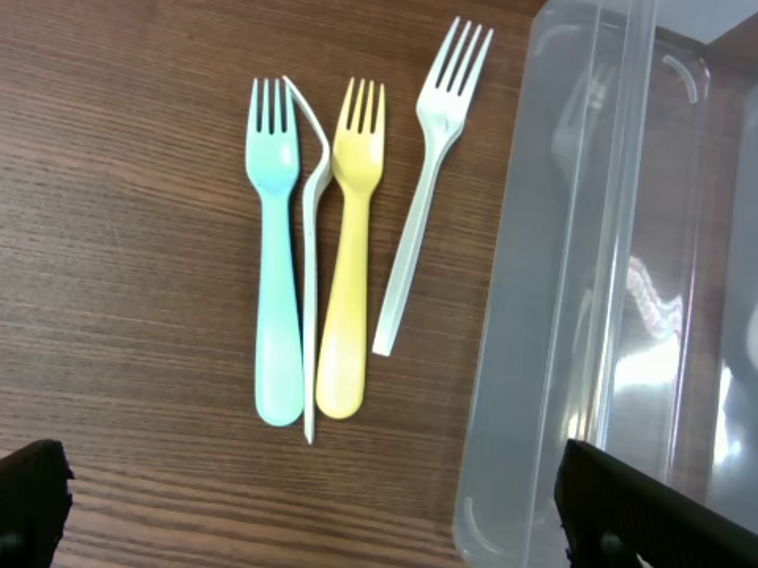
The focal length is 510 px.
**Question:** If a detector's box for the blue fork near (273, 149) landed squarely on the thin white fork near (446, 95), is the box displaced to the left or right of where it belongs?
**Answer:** right

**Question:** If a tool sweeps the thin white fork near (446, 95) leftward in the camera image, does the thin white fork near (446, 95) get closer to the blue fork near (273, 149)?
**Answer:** yes

